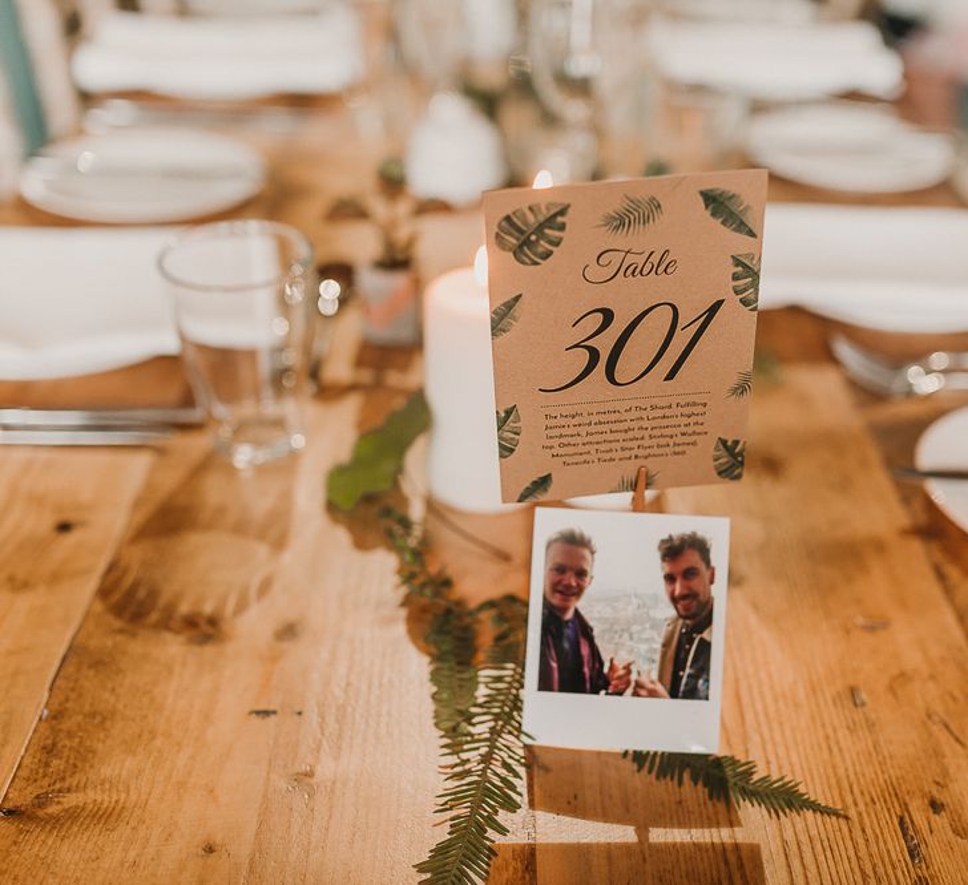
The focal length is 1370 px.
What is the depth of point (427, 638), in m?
0.626
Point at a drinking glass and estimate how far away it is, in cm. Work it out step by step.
Pixel: (243, 332)
Endpoints: (230, 221), (262, 463)
Span in pixels = sqrt((262 - 230)^2 + (463 - 221)^2) = 244 px
True span: about 13.2 cm
Depth = focal length * true span / span in pixels = 1370 * 13.2 / 244 = 74.1 cm
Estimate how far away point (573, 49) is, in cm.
105.1
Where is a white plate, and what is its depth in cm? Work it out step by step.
Pixel: (142, 177)
Endpoints: (20, 182), (262, 172)
Span in pixels = sqrt((262 - 20)^2 + (182 - 172)^2) = 242 px
True span: about 17.3 cm
Depth = focal length * true span / span in pixels = 1370 * 17.3 / 242 = 97.9 cm
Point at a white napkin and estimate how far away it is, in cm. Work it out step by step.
Pixel: (221, 53)
Endpoints: (75, 59), (362, 53)
Span in pixels = sqrt((362 - 75)^2 + (59 - 53)^2) = 287 px
True span: about 25.2 cm
Depth = focal length * true span / span in pixels = 1370 * 25.2 / 287 = 120.3 cm
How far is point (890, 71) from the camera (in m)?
1.232
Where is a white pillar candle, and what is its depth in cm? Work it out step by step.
Pixel: (462, 395)
Endpoints: (454, 270), (467, 509)
Span in pixels = sqrt((467 - 454)^2 + (509 - 270)^2) = 239 px
True span: about 11.5 cm
Depth = focal length * true span / span in pixels = 1370 * 11.5 / 239 = 65.9 cm
